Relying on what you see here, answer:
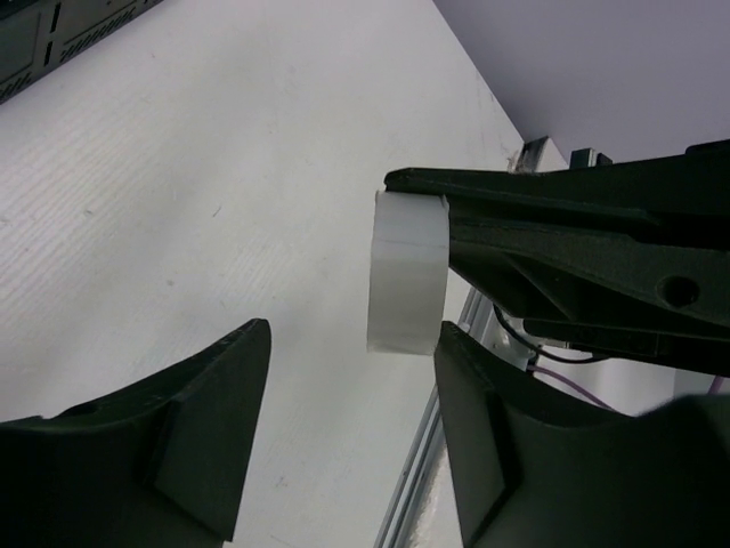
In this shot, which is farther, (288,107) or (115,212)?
(288,107)

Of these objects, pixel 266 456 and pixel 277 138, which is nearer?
pixel 266 456

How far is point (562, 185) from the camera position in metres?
0.122

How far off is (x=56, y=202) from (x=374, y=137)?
0.913 feet

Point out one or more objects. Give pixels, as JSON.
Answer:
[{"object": "ring", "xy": [407, 274]}]

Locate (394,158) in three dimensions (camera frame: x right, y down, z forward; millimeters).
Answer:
(26, -124, 455)

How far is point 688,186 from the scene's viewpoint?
0.115m

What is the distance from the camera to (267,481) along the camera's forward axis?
0.327 meters

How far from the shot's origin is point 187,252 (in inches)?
12.08

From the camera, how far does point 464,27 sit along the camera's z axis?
1.912ft

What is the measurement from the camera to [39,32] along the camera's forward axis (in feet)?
0.704

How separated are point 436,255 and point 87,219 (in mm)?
246

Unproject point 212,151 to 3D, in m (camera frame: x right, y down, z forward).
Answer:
(-0.115, -0.095, 0.327)

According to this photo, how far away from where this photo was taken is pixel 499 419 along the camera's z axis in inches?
2.90

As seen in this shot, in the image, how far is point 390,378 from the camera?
41.9 cm

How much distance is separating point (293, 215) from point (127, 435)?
0.316 metres

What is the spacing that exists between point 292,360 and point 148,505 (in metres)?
0.287

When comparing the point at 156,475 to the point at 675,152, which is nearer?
the point at 156,475
